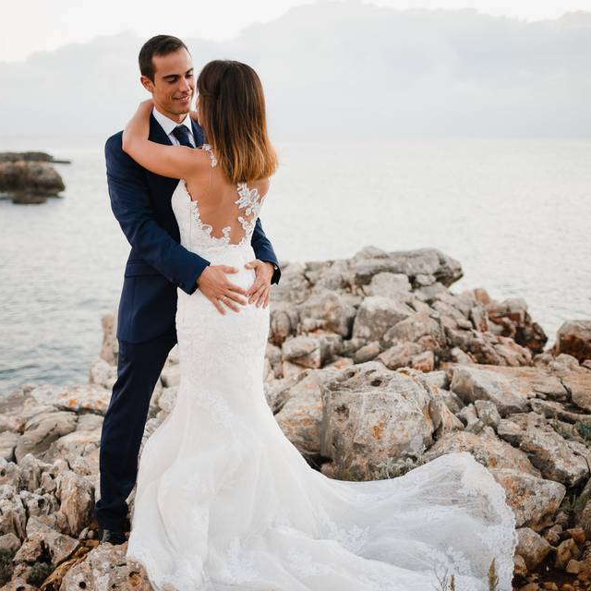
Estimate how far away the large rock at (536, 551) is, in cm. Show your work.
Endpoints: (517, 529), (541, 563)
Real size ≈ 24.0 cm
Size in pixels = √((541 - 517)² + (563 - 529)²) = 42 px
Focal length ≈ 550 px
Depth = focal length × real size / size in pixels = 550 × 24.0 / 42 = 314.3 cm
